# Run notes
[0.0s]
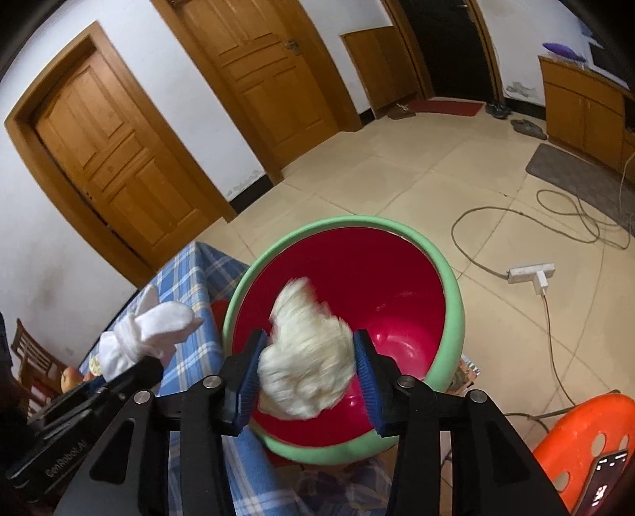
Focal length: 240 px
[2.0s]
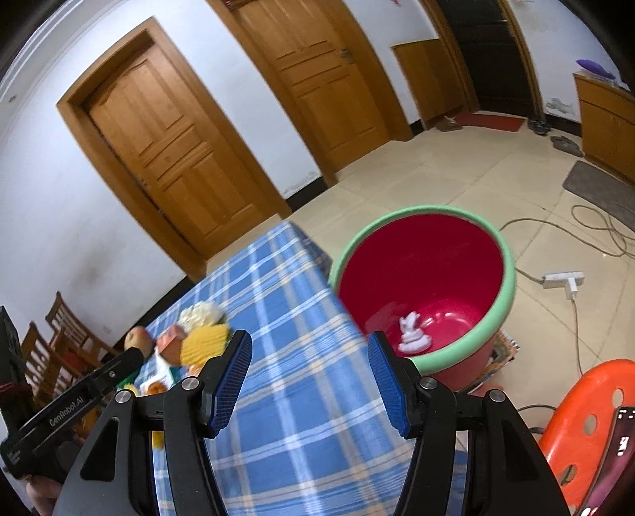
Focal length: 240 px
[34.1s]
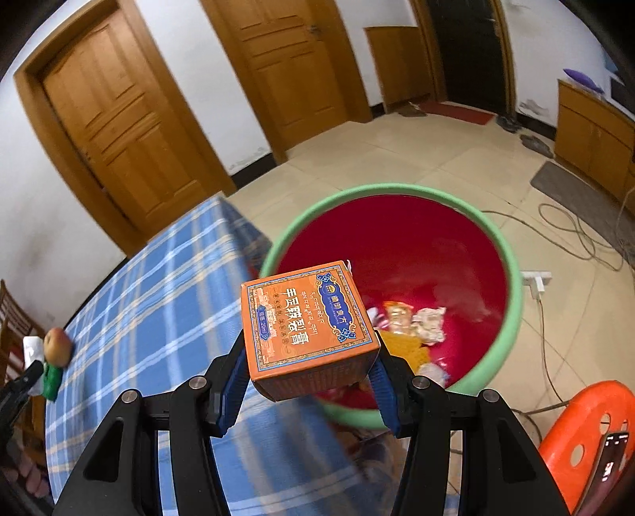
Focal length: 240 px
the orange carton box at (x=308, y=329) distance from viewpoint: 8.4 centimeters
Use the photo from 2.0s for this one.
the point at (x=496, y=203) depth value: 91.1 centimeters
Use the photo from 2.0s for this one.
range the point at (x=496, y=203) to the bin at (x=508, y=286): 107.7 centimeters
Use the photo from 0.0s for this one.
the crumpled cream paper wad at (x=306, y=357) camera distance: 9.1 centimeters
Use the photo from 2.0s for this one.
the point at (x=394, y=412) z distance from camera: 7.1 centimeters
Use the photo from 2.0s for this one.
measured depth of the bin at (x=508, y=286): 17.7 centimeters
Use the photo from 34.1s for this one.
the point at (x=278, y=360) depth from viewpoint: 7.7 centimeters
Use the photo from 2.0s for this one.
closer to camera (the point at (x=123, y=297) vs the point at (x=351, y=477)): the point at (x=351, y=477)
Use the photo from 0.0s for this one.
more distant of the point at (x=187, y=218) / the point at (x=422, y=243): the point at (x=187, y=218)
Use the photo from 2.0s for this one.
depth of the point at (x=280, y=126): 150.3 centimeters
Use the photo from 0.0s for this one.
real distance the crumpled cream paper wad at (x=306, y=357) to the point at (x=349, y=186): 135.7 centimeters
